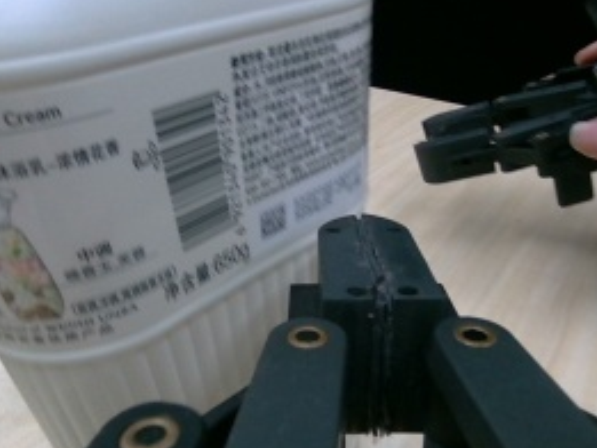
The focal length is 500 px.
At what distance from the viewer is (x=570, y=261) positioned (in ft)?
1.020

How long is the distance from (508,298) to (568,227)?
9.8cm

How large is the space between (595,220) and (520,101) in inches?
5.14

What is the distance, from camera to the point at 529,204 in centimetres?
37.2

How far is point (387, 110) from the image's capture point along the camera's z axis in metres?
0.555

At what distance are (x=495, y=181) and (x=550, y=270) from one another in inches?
4.70

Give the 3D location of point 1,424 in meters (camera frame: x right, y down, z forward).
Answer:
(-0.140, 0.094, 0.239)

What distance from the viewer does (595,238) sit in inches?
12.97

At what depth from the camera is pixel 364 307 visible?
0.084 metres

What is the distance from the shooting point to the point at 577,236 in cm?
33.2

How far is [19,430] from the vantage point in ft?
0.771

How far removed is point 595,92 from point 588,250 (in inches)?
4.39

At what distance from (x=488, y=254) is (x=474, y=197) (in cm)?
7.9

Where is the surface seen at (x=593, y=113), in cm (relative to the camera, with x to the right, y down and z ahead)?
(14.6, -5.5, 23.7)

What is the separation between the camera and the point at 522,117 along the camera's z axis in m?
0.279

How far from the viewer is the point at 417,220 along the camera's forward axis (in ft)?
1.178

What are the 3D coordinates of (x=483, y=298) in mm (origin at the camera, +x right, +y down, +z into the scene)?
(108, 43, 284)
